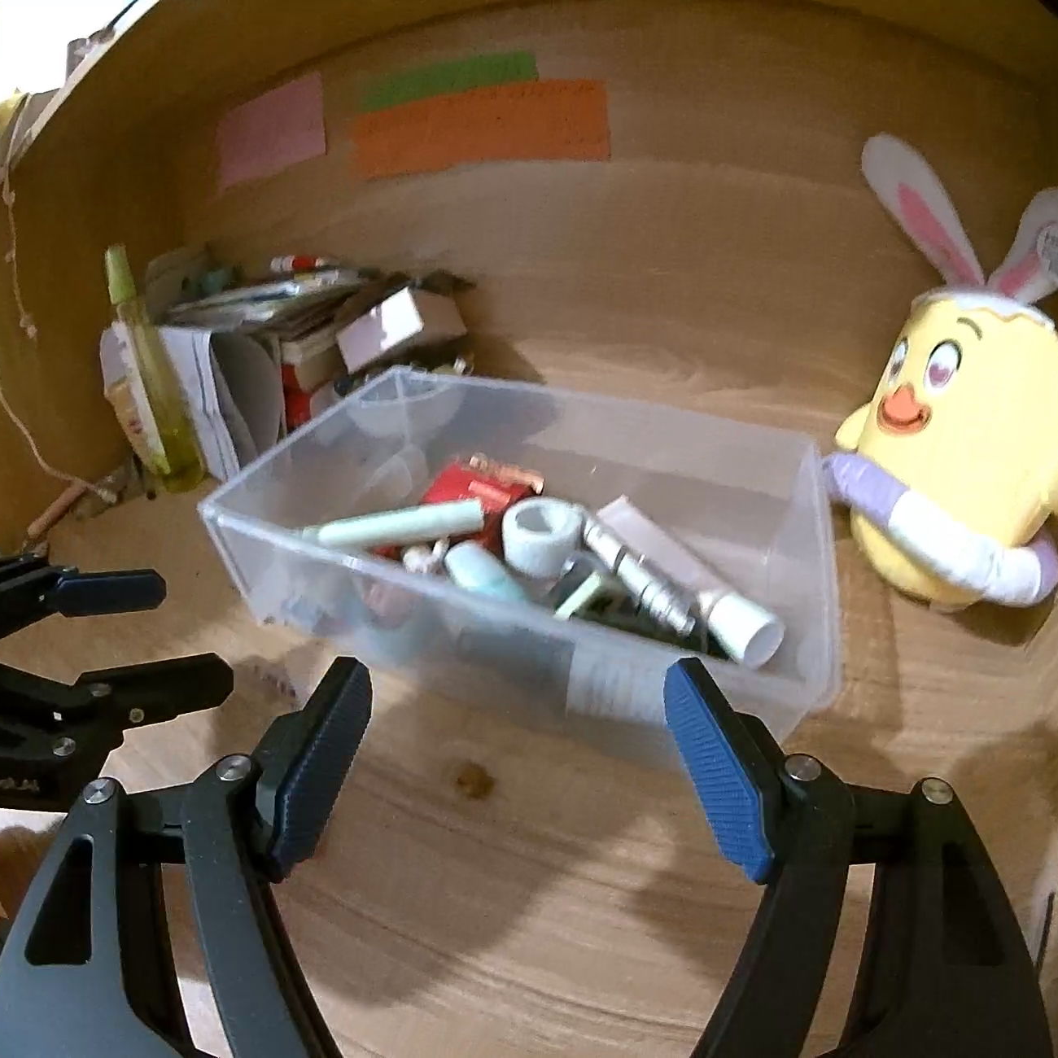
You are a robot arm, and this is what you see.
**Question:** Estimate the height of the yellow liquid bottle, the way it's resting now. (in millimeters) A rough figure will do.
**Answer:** 185

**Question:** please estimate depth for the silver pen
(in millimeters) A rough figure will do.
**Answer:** 177

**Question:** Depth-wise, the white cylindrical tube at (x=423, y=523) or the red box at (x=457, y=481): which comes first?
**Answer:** white cylindrical tube

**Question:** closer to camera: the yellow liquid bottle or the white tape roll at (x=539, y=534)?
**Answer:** white tape roll

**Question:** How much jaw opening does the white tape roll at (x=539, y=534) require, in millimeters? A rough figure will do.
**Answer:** 38

